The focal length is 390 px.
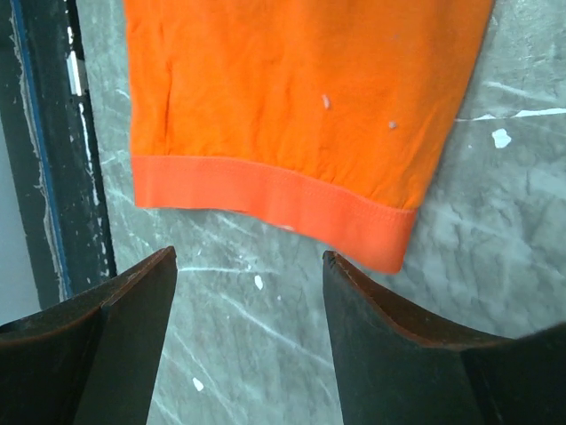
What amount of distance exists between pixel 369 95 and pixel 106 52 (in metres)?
0.19

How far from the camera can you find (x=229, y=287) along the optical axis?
9.51 inches

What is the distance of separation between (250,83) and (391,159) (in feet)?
0.26

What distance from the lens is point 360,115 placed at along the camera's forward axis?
0.528 feet

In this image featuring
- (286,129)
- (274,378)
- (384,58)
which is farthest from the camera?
(274,378)

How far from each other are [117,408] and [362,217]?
118 mm

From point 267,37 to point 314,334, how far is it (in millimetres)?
157

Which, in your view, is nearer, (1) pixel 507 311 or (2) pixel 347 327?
(2) pixel 347 327

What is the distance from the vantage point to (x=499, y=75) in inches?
5.95

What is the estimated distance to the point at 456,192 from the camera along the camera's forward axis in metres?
0.17

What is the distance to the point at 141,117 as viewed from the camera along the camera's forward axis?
215 mm

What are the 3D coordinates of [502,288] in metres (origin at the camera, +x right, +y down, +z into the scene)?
(0.092, 0.032, 0.167)

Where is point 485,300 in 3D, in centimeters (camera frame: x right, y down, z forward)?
(8.7, 3.8, 17.1)

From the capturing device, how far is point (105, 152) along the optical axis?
274mm

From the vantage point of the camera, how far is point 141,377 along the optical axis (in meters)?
0.11

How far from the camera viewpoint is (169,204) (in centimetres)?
21.5

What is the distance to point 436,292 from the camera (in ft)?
0.59

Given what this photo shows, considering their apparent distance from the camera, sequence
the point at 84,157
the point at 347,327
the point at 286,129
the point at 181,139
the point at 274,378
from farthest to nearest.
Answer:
the point at 84,157
the point at 274,378
the point at 181,139
the point at 286,129
the point at 347,327

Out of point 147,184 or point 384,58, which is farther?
point 147,184

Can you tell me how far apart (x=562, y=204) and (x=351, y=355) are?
0.11 meters

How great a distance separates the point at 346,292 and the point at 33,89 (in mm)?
319

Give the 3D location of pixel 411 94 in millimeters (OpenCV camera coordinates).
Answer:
(49, -45, 150)

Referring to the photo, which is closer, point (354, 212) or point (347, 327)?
point (347, 327)
